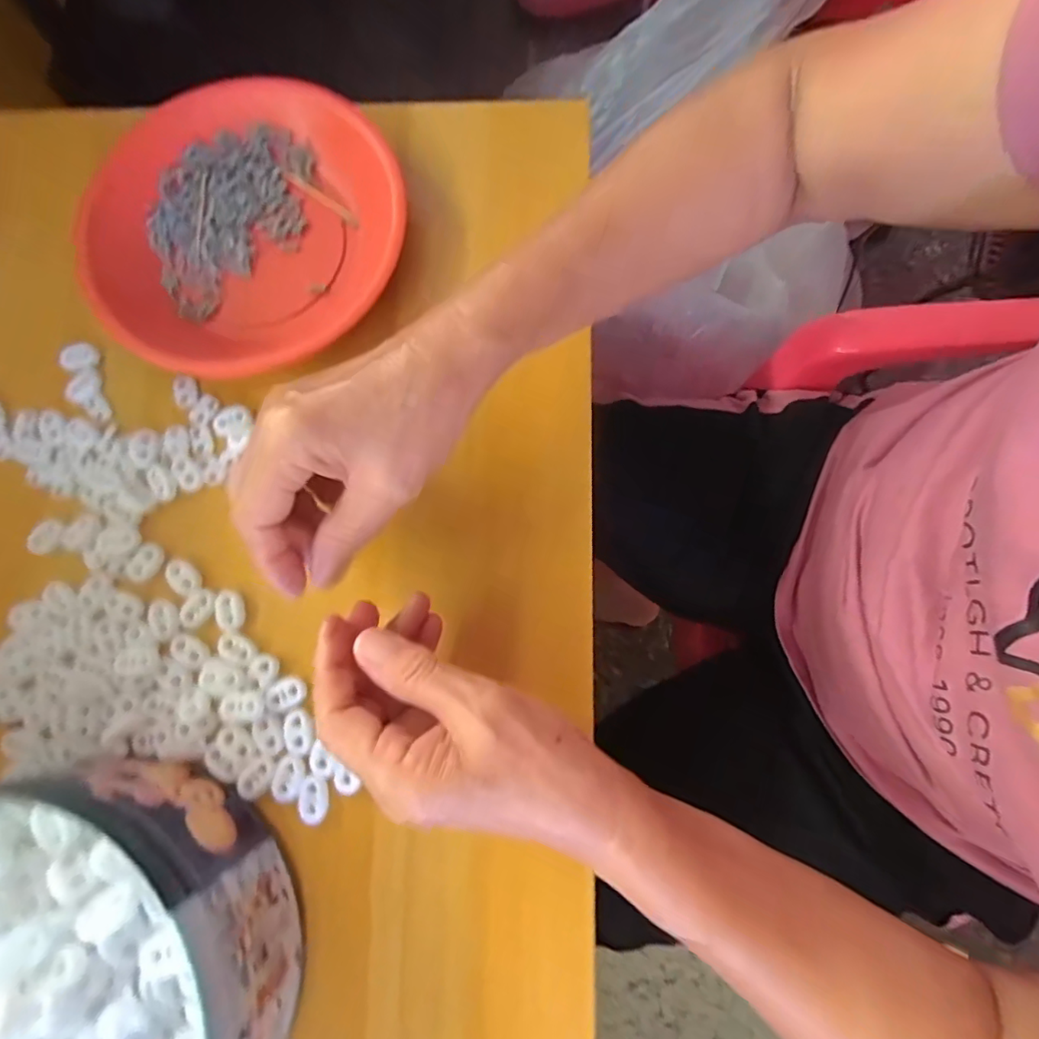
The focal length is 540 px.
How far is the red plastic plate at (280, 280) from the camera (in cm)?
33.3
